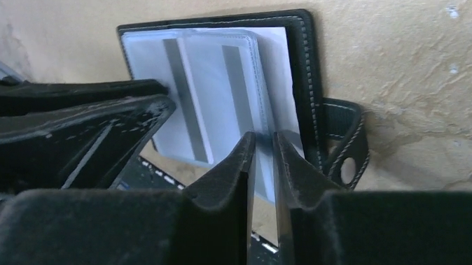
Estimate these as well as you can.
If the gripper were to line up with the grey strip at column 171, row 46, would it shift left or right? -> left
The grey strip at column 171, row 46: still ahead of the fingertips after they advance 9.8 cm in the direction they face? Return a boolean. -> false
